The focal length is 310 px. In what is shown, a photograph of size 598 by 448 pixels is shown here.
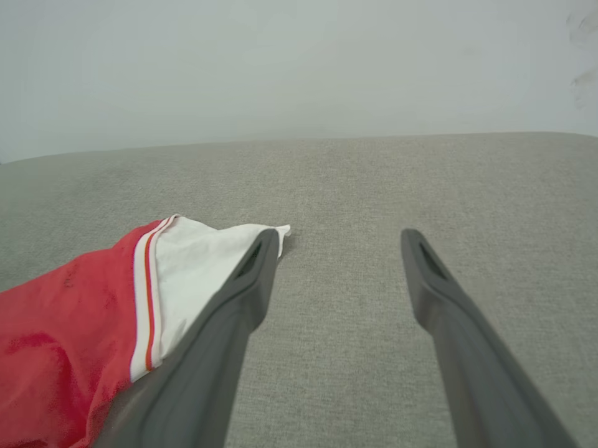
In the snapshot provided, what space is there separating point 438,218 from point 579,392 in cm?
16.1

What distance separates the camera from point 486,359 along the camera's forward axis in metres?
0.059

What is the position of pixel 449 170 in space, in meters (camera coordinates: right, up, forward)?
(0.171, 0.061, 0.329)

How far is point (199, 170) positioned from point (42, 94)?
574 mm

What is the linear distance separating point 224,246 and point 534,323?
24.3 centimetres

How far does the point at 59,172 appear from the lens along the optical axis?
0.505 metres

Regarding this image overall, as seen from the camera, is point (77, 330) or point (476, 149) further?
point (476, 149)

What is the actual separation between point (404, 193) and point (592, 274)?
17.1 cm

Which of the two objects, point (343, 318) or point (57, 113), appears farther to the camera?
point (57, 113)

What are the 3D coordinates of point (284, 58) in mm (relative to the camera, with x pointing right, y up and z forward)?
(-25, 301, 552)

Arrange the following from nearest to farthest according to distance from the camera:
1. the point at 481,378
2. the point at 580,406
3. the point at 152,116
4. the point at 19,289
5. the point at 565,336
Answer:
the point at 481,378 < the point at 580,406 < the point at 565,336 < the point at 19,289 < the point at 152,116

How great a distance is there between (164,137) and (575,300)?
770 mm

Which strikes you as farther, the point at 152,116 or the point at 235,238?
the point at 152,116

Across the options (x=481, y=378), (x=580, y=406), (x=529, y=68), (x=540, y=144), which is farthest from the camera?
(x=529, y=68)

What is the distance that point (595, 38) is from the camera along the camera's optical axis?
41.8cm

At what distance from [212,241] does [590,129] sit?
0.697 metres

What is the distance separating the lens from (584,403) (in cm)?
15.1

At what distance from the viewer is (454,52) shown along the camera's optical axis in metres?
0.482

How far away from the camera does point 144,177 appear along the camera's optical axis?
42.6 cm

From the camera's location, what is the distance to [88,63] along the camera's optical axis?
2.110 feet

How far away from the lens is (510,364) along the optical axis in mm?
57

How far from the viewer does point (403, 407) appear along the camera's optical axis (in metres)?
0.173

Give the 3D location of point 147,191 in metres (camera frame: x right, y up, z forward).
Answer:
(-0.184, 0.040, 0.393)
